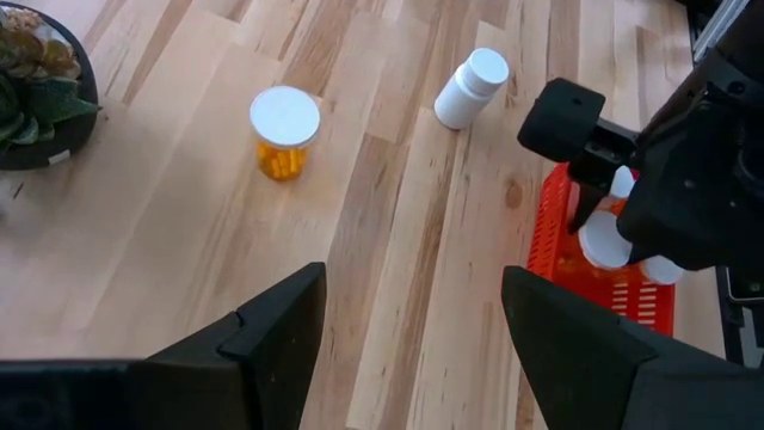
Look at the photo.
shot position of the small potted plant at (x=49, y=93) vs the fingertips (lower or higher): higher
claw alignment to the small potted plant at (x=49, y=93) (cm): 19 left, 5 up
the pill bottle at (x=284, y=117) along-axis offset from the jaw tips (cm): 16
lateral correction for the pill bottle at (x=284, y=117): left
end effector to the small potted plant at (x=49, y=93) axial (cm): 12
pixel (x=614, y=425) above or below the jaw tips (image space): below
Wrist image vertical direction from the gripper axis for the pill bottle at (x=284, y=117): up
